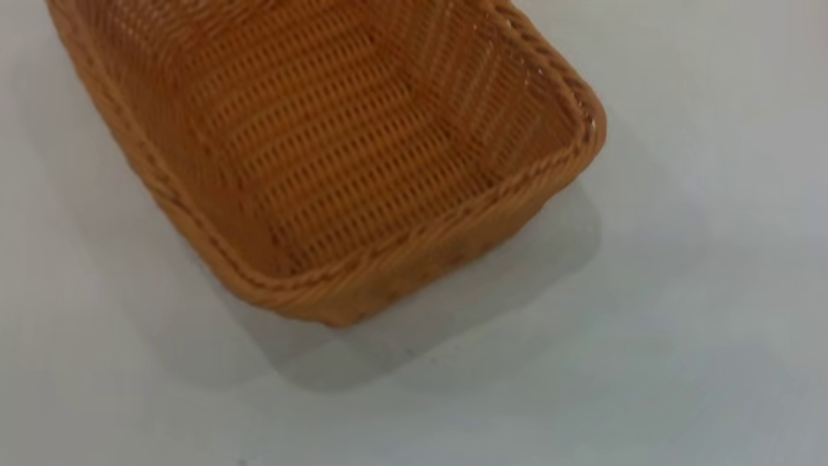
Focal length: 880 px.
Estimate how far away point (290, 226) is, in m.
0.479
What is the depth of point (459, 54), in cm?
48.2
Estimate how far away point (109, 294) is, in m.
0.482
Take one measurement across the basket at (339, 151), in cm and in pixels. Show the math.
Real size ~ 20.4 cm
Edges: (131, 162), (589, 162)
Size in the image = 589 - 131 = 458 px
